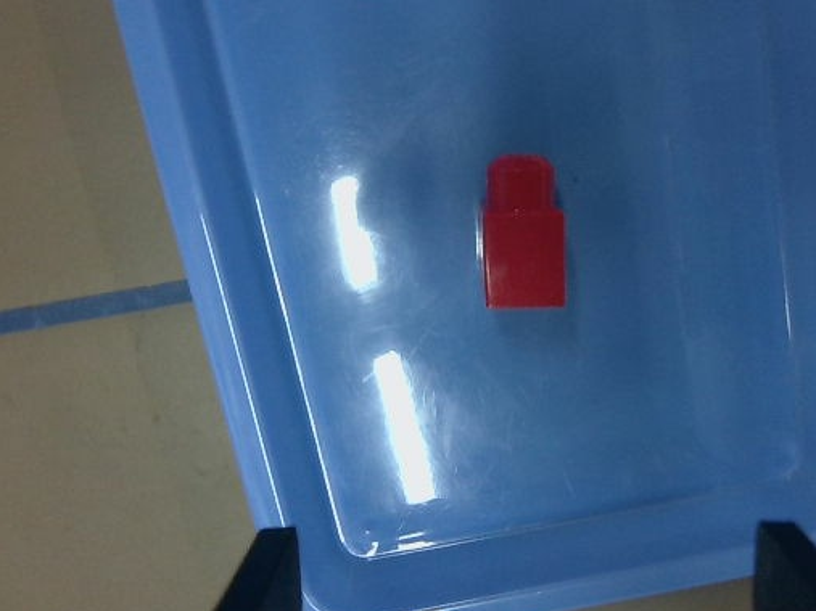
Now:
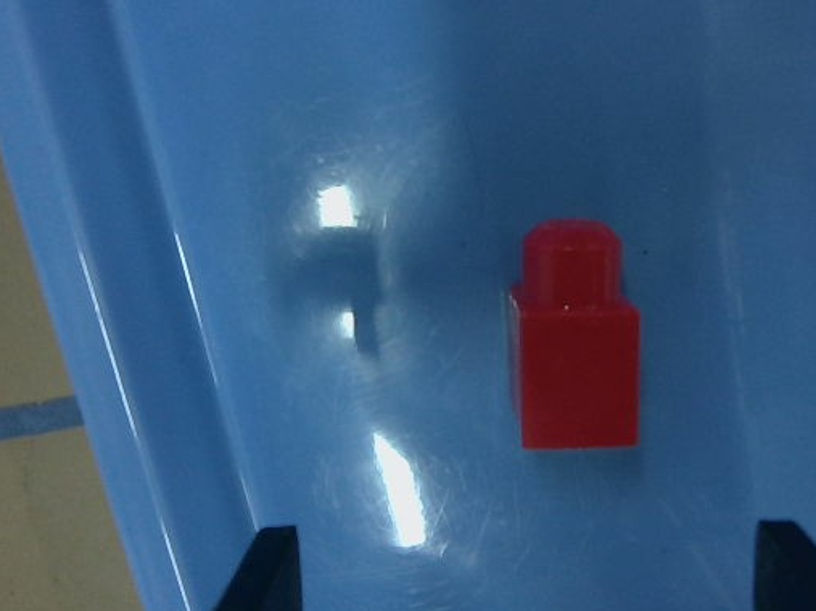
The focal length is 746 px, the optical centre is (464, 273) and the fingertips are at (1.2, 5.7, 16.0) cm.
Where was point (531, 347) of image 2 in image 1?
[491, 236]
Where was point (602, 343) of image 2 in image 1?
[539, 234]
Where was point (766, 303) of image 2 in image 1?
[661, 217]
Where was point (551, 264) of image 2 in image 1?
[505, 182]
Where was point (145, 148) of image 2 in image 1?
[229, 106]
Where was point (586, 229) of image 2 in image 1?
[531, 159]
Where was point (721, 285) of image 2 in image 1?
[629, 203]
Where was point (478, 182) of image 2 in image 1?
[457, 129]
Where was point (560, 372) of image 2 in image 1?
[511, 253]
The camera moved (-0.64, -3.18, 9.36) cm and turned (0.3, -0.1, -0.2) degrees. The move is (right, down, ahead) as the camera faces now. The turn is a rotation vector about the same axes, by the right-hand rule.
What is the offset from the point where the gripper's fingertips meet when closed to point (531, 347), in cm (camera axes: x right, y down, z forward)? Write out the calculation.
Match in image 1: (491, 236)
Lens distortion: small
Corrected for the turn = (491, 236) rotated by (-0.3, 0.1, 0.2) degrees = (492, 240)
Disparity in y = 240 - 347 = -107 px
Pixels from centre = 240 - 273 = -33 px
Depth = (focal length * move down - pixels from centre * move ahead) / disparity = (746 * (-3.18) - (-33) * 9.36) / (-107) = (-2372.28 - (-308.88)) / (-107) = -2063.4 / (-107) = 19.3 cm
Right of the camera = (x - centre x) * depth / focal length = (531 - 464) * 19.3 / 746 = 1.7 cm
Down from the camera = (y - centre y) * depth / focal length = (347 - 273) * 19.3 / 746 = 1.9 cm
From the fingertips = (right, down, depth) - fingertips = (1.7, 1.9, 19.3) - (1.2, 5.7, 16.0) = (0.5, -3.8, 3.3) cm
Between the fingers? no
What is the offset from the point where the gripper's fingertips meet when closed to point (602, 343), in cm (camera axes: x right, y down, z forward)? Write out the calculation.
Match in image 1: (539, 234)
Lens distortion: small
Corrected for the turn = (539, 234) rotated by (-0.3, 0.1, 0.2) degrees = (540, 238)
Disparity in y = 238 - 343 = -105 px
Pixels from centre = 238 - 273 = -35 px
Depth = (focal length * move down - pixels from centre * move ahead) / disparity = (746 * (-3.18) - (-35) * 9.36) / (-105) = (-2372.28 - (-327.6)) / (-105) = -2044.68 / (-105) = 19.5 cm
Right of the camera = (x - centre x) * depth / focal length = (602 - 464) * 19.5 / 746 = 3.6 cm
Down from the camera = (y - centre y) * depth / focal length = (343 - 273) * 19.5 / 746 = 1.8 cm
From the fingertips = (right, down, depth) - fingertips = (3.6, 1.8, 19.5) - (1.2, 5.7, 16.0) = (2.4, -3.9, 3.5) cm
Between the fingers? no
